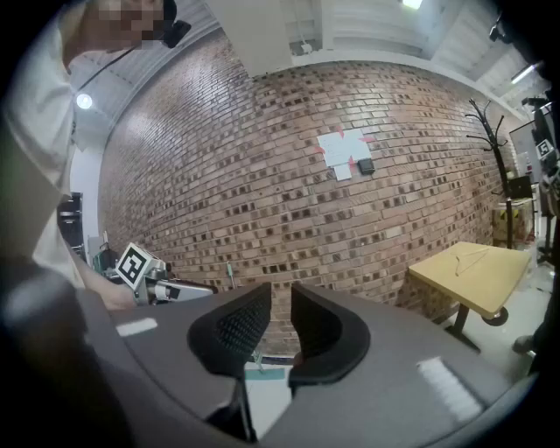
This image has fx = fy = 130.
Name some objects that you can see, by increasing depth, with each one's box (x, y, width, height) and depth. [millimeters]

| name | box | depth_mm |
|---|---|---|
| small black box | [357, 158, 18, 16] | 672 |
| white paper sheet | [334, 164, 18, 17] | 711 |

